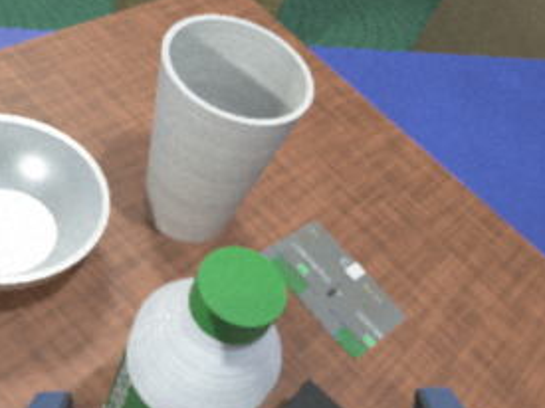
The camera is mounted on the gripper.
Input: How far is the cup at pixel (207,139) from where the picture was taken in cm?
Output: Approx. 30.2 cm
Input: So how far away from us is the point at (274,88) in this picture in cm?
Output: Approx. 35.0 cm
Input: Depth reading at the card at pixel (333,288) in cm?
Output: Approx. 39.0 cm
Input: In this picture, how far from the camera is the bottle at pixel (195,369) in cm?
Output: Approx. 20.6 cm
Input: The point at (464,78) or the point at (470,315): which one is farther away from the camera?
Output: The point at (464,78)
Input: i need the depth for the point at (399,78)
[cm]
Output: Approx. 56.7 cm
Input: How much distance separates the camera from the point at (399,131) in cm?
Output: Approx. 51.5 cm
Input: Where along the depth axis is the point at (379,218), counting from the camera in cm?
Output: Approx. 44.4 cm
